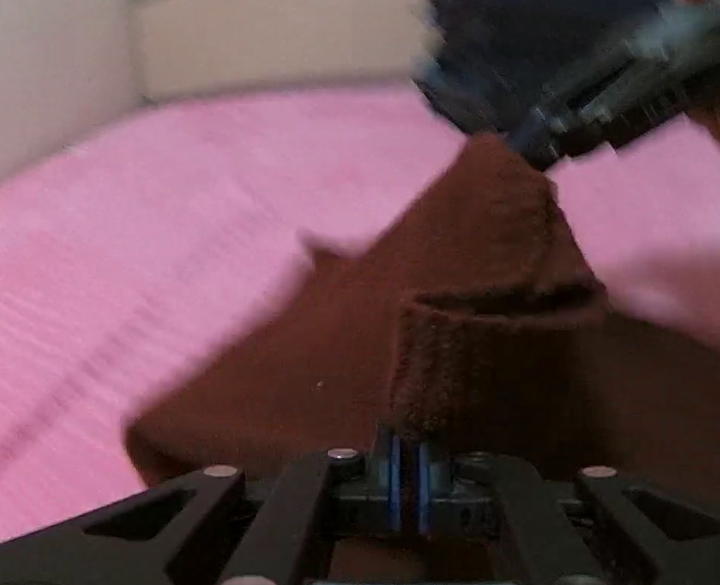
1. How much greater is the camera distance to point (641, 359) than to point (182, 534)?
0.19 m
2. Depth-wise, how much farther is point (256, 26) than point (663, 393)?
0.96 m
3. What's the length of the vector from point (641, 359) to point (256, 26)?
1.22 m
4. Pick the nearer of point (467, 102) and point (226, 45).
point (467, 102)
